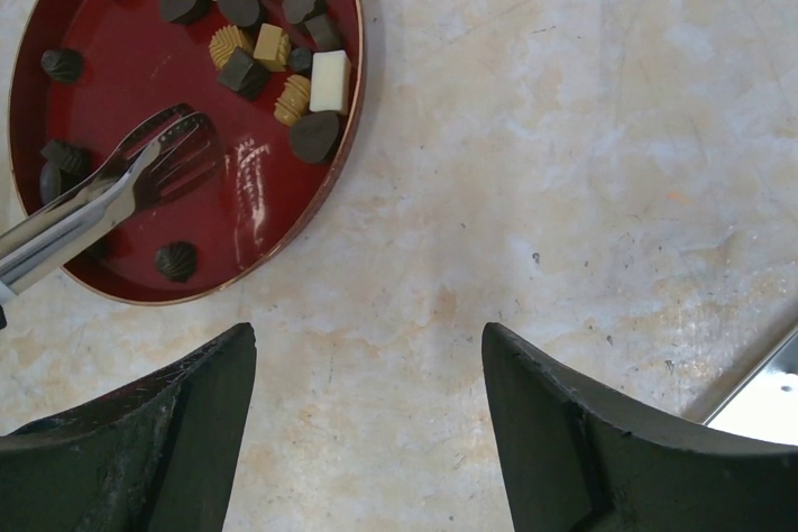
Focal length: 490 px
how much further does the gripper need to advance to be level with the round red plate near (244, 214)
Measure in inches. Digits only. 6.2
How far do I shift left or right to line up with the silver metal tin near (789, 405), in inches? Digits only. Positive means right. +7.6
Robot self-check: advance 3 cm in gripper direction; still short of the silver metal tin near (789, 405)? No.
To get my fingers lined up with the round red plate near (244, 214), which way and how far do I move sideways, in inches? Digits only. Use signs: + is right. -3.5
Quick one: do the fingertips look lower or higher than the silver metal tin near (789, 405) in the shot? Higher.
